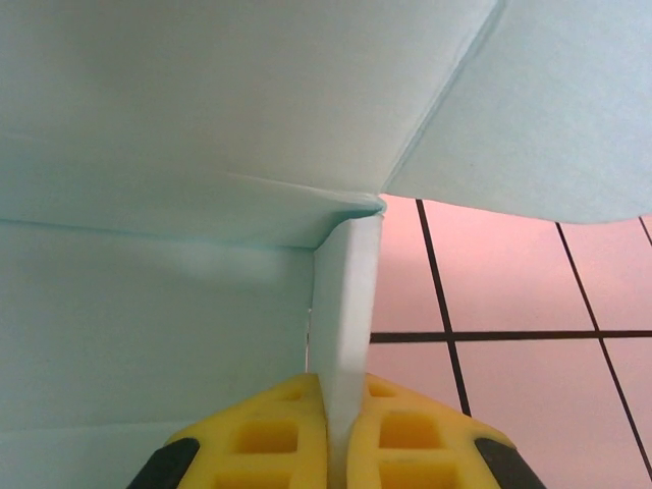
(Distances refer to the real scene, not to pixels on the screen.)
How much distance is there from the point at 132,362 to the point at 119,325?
0.010m

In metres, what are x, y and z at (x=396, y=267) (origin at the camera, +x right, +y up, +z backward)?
(0.028, -0.007, -0.156)

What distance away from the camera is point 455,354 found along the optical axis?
15.2 centimetres

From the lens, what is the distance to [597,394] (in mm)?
180

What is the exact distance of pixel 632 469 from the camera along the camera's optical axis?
0.560 ft

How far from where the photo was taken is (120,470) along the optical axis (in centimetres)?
9.5

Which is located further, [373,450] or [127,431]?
[127,431]

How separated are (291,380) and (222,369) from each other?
1.20 inches

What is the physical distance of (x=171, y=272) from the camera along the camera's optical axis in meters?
0.111

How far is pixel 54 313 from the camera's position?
10.1cm

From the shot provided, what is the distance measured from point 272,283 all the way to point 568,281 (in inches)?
6.52

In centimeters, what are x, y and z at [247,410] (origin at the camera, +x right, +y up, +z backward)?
(-1.4, -3.0, -7.3)

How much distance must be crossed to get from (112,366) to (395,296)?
9.5cm

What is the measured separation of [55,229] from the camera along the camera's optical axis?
0.348 feet

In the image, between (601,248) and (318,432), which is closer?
(318,432)

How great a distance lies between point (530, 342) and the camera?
0.174 metres
